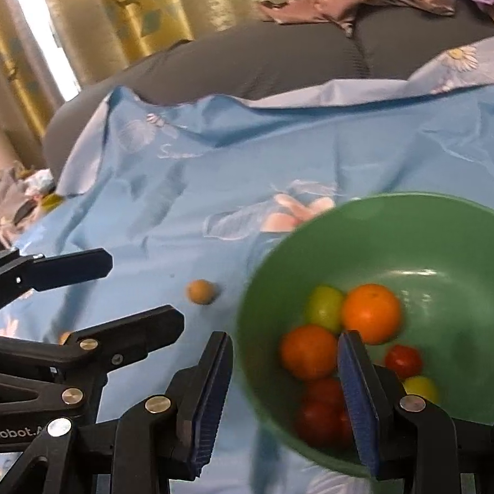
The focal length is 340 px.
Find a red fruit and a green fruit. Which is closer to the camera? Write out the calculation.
Red fruit: pixel (402, 357), depth ≈ 21.1 cm
Green fruit: pixel (325, 300), depth ≈ 26.2 cm
Depths: 21.1 < 26.2
Closer: red fruit
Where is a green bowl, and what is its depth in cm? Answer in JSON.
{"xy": [476, 288], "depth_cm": 23.9}
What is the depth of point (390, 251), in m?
0.28
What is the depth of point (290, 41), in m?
0.54
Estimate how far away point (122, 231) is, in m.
0.42
